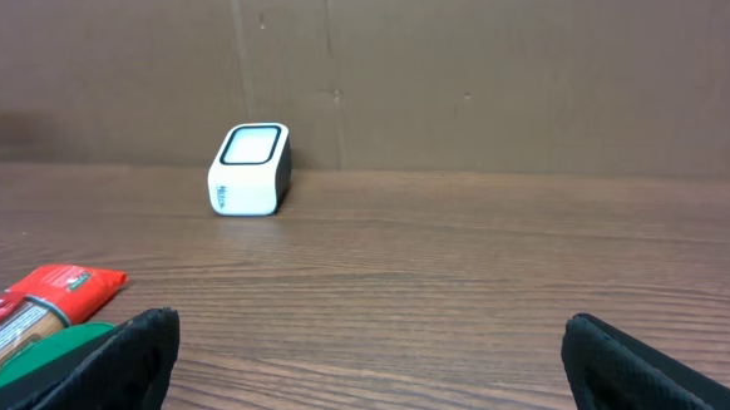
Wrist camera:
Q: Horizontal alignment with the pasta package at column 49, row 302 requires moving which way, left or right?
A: Left
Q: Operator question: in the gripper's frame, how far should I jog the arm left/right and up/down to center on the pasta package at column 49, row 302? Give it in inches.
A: Left by 10.7in and down by 6.4in
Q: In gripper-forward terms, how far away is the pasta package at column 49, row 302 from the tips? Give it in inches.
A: 7.6in
